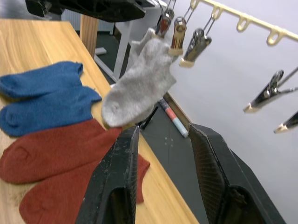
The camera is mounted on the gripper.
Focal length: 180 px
### Estimate depth: the light grey knit sock @ (140, 86). Report lengths in cm.
32 centimetres

### Quick check: width of the light grey knit sock @ (140, 86), in cm?
8 centimetres

